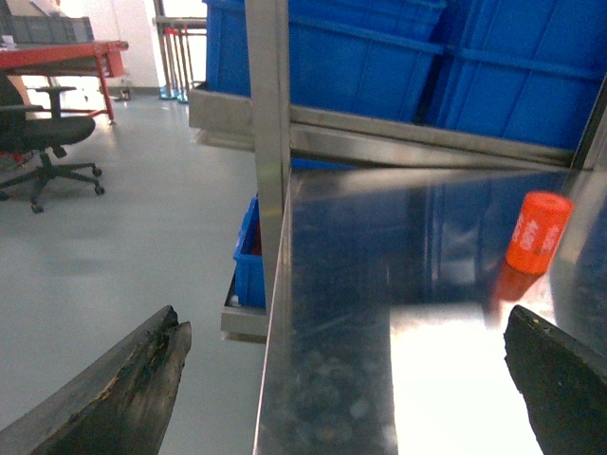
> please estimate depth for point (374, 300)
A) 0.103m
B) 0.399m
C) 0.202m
B) 0.399m
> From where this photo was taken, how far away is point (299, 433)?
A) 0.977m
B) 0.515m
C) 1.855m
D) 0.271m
D) 0.271m
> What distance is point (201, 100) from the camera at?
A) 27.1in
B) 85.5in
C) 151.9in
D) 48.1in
A) 27.1in
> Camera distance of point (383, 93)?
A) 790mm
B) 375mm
A) 790mm
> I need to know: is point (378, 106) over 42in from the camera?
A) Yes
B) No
B) No
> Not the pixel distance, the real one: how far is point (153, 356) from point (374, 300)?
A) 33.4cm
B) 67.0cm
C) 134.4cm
A) 33.4cm
